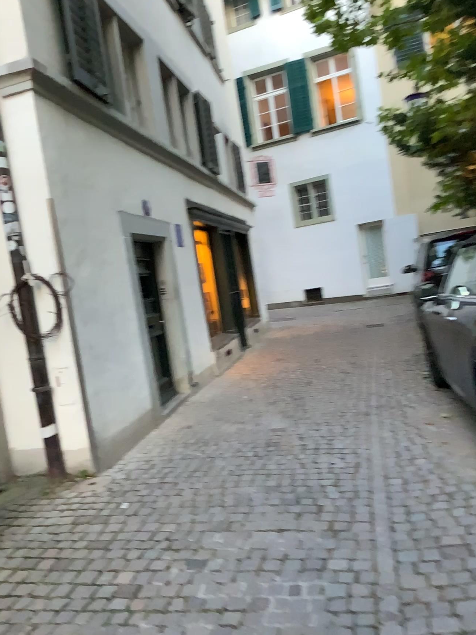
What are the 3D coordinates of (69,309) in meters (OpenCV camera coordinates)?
(-1.21, -0.06, 4.26)

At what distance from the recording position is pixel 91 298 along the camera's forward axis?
459cm

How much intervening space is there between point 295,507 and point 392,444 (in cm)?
116

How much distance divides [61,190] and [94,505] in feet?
7.34

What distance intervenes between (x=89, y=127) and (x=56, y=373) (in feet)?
6.75

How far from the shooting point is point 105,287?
487cm

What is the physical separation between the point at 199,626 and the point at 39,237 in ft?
9.61

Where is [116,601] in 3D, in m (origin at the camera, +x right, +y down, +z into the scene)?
(-0.52, 1.23, 2.55)

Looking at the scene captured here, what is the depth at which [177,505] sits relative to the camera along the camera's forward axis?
3.56m

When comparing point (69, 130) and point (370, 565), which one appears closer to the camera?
point (370, 565)

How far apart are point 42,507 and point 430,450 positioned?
2564 mm

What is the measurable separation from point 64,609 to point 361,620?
1.26m

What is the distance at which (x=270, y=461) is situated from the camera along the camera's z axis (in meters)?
4.18

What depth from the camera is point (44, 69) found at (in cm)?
426

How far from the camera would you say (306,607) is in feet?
7.62

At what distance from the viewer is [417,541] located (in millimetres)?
2719

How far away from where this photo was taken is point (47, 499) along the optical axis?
3924mm

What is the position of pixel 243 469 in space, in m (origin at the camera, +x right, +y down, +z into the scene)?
(0.04, 1.05, 4.07)

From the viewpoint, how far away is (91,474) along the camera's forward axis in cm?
433
